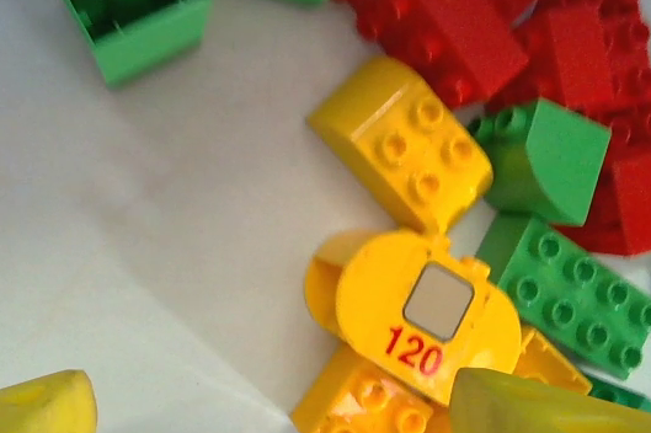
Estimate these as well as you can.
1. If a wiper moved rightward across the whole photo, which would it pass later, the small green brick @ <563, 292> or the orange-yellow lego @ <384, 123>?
The small green brick
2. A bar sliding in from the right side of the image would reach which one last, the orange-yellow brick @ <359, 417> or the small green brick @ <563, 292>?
The orange-yellow brick
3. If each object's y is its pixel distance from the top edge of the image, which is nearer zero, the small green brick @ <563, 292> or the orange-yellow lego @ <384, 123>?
The orange-yellow lego
